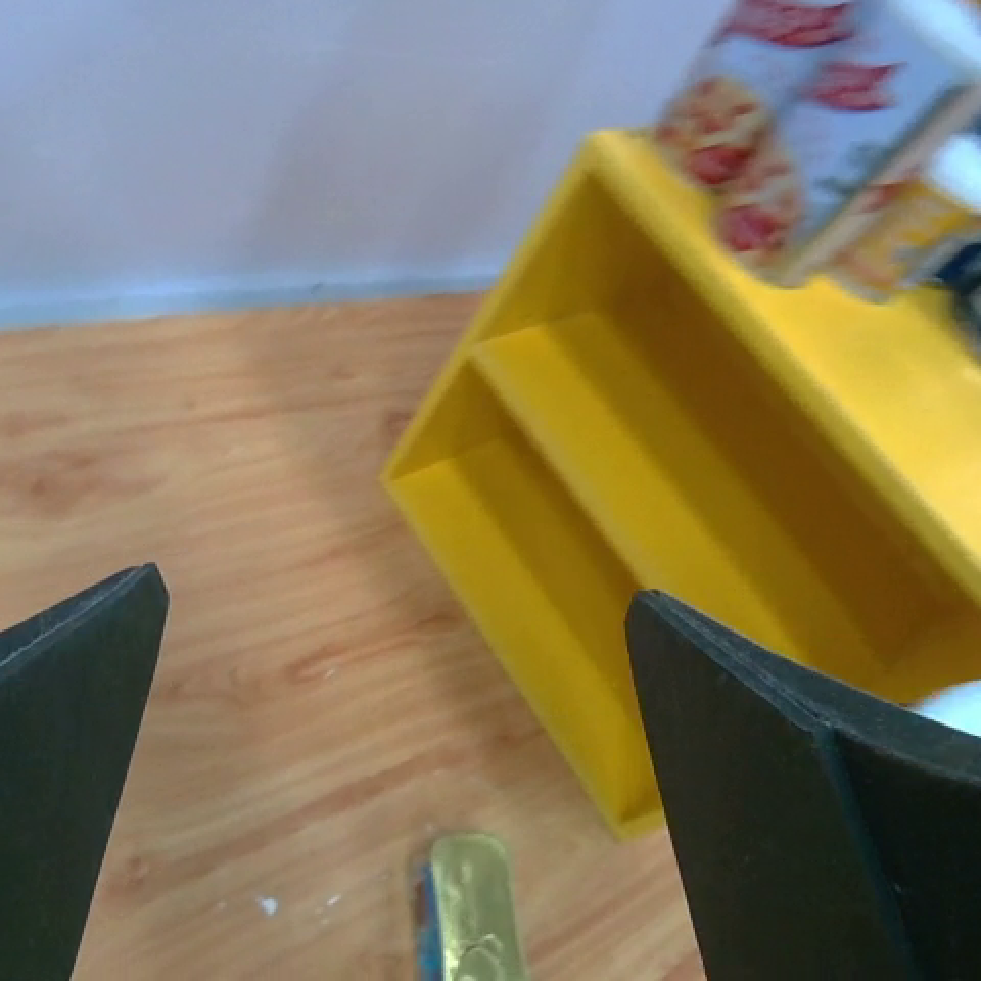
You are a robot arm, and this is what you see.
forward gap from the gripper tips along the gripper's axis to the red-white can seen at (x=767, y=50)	32.7 centimeters
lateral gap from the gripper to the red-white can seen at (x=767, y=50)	right: 17.0 centimeters
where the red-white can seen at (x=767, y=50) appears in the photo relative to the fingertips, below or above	above
